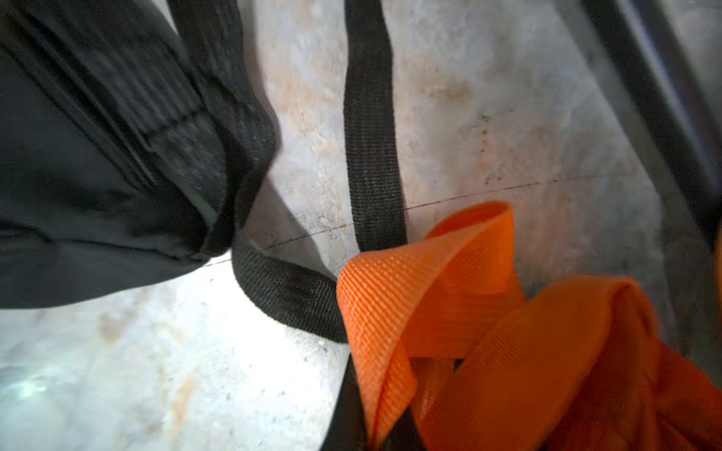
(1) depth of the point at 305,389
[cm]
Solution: 12.4 cm
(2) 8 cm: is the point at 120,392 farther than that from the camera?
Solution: yes
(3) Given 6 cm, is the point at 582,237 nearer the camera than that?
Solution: no
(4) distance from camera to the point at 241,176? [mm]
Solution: 108 mm
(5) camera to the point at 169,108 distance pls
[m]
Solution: 0.099 m
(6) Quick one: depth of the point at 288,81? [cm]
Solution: 11.3 cm
